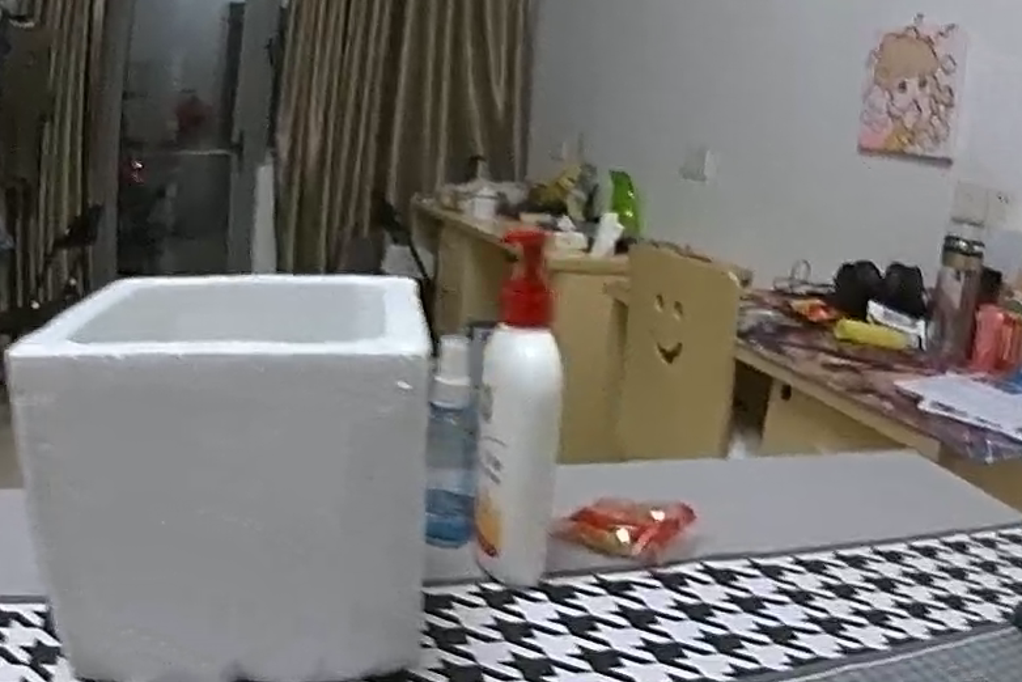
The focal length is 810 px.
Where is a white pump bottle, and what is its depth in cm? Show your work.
Location: (520, 439)
Edge pixels: (509, 584), (529, 229)
Size in pixels = √((529 - 509)² + (584 - 229)²) = 356 px
Real size ≈ 19.4 cm
Depth = focal length × real size / size in pixels = 810 × 19.4 / 356 = 44.1 cm
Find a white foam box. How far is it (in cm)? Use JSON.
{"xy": [219, 465], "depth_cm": 29.0}
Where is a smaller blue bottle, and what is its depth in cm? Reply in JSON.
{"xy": [450, 452], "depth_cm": 47.2}
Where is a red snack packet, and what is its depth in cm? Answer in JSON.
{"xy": [627, 525], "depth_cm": 49.8}
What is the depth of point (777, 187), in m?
1.957
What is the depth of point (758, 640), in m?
0.427
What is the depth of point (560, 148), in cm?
328.0
